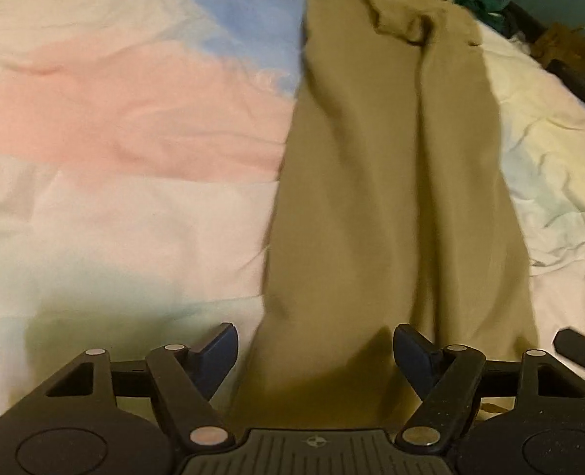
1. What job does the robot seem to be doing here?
Folding or tidying cloth
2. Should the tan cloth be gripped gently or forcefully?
Gently
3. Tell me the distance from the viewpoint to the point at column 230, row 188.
In this image, the depth of the point at column 230, row 188 is roughly 17.3 centimeters.
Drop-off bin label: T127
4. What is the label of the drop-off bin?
The drop-off bin is labelled T127.
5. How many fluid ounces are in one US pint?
16 fluid ounces
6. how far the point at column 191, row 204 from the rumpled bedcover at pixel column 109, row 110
The direct distance between the point at column 191, row 204 and the rumpled bedcover at pixel column 109, row 110 works out to 7.4 centimeters.
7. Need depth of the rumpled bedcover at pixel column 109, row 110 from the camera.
From where the picture was taken, the rumpled bedcover at pixel column 109, row 110 is about 16.6 centimeters away.
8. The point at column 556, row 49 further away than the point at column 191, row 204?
Yes.
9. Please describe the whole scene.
A tan piece of cloth lies loosely folded on a pale, wrinkled fabric surface with soft patches of pink and blue. Dark gripper parts reach in along the bottom of the view.
